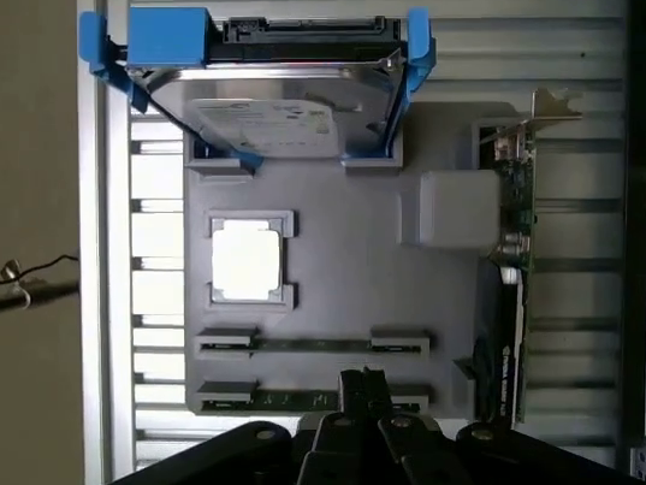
### So is the silver processor chip seen at column 250, row 259 further from the camera than 10cm, would you say? Reply YES or NO.
YES

### Give the depth of the grey holder tray seen at column 339, row 259 relative to the camera. (Unit: cm) Just the number.
30.9

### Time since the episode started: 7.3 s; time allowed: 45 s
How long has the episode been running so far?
7.3 s

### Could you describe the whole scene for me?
A grey holder sits on a ribbed metal surface, with a hard drive in a blue caddy at the top and a square silver chip on the left. Two thin green boards lie in slots near the bottom, and circuit cards stand along the right side. Dark gripper fingers reach in from the bottom edge.

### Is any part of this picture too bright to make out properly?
Yes, the square chip and the slats on the left are washed out by glare.

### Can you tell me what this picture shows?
It shows a robot gripper above a grey holder with computer parts set into it, including a hard drive in a blue caddy.

### Distance of the tall green expansion card seen at column 509, row 270 from the lens (cm)? Just the number.
23.8

